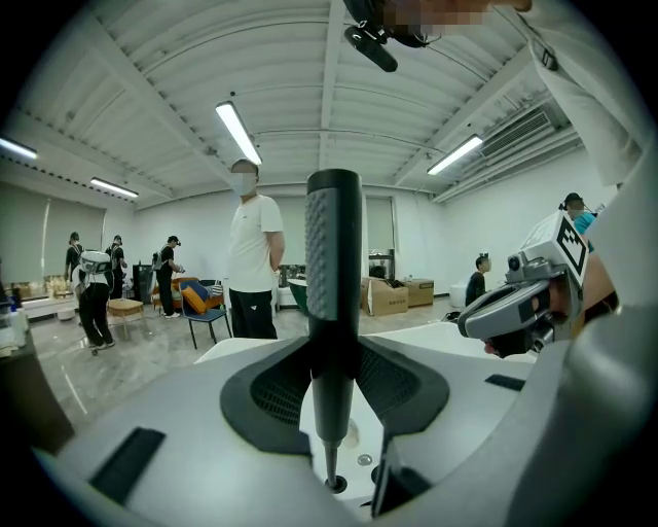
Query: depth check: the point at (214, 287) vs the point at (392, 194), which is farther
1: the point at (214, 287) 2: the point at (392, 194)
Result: 2
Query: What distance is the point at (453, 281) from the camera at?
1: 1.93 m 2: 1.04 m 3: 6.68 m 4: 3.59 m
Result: 4
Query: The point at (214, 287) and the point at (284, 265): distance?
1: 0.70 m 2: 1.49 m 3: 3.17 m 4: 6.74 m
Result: 2
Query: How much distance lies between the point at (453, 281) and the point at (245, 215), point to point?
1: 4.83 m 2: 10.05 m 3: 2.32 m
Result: 1
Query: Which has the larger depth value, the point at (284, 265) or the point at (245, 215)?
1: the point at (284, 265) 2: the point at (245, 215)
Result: 1
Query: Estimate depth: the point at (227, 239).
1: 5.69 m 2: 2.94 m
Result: 2
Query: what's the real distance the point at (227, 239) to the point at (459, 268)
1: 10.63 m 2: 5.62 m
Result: 2
